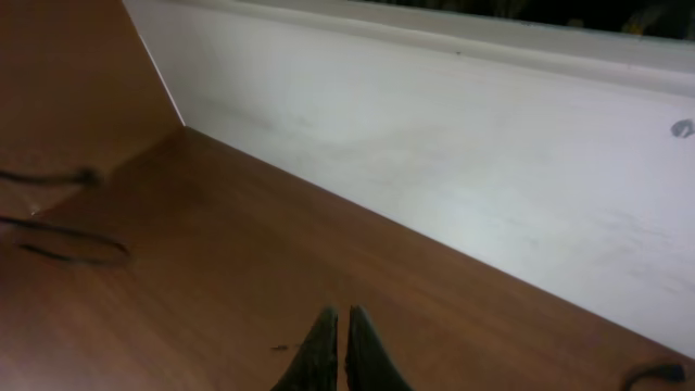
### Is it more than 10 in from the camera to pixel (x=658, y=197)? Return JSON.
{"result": true}

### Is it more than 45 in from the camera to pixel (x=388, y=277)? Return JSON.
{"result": false}

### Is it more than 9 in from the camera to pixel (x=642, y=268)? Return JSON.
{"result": true}

